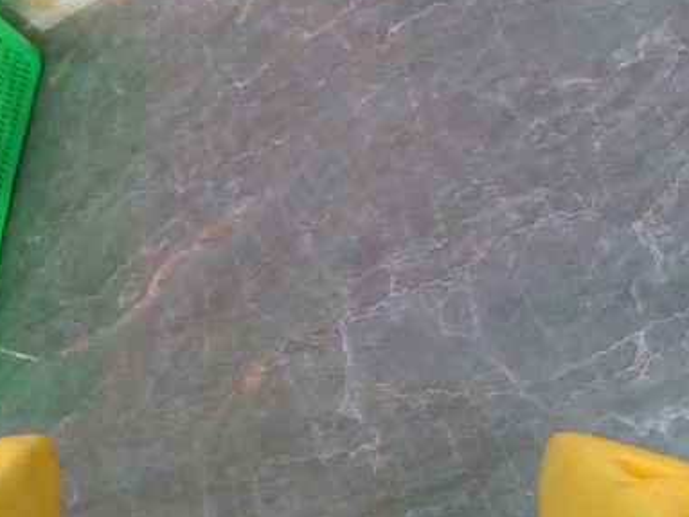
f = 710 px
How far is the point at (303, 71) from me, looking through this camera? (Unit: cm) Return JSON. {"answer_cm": 43}
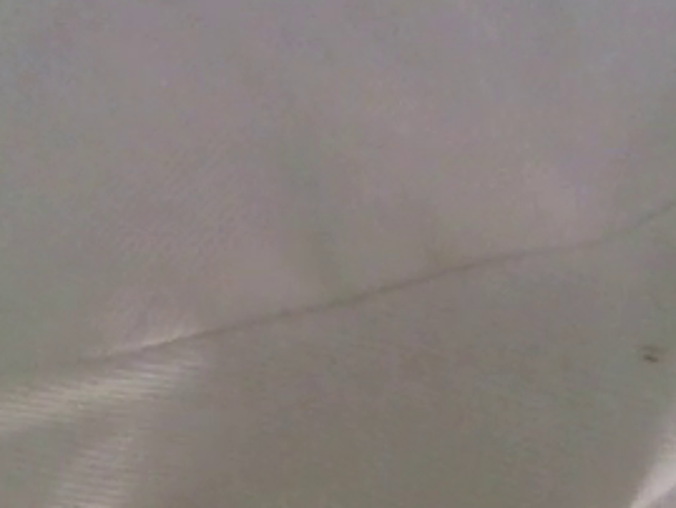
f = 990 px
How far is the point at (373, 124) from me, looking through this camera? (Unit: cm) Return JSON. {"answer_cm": 9}
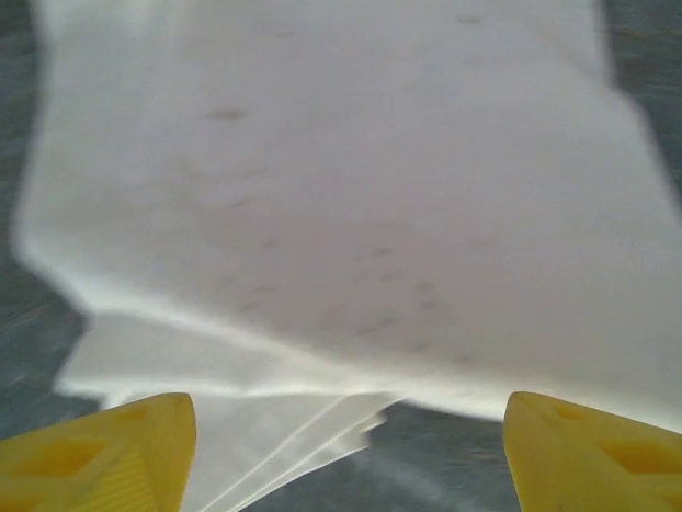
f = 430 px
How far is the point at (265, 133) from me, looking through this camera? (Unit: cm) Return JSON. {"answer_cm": 18}
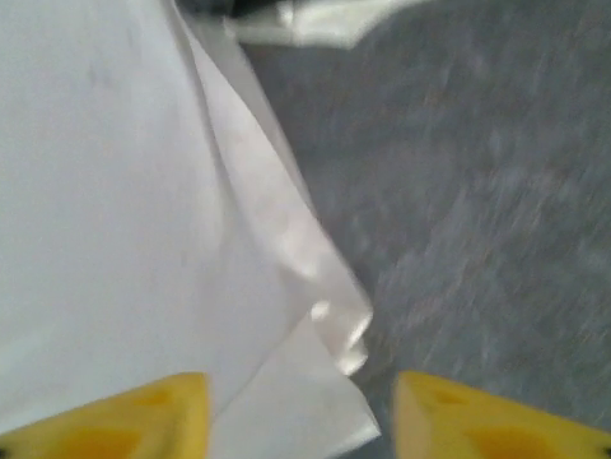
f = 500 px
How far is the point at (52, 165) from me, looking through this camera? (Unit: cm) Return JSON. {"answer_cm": 25}
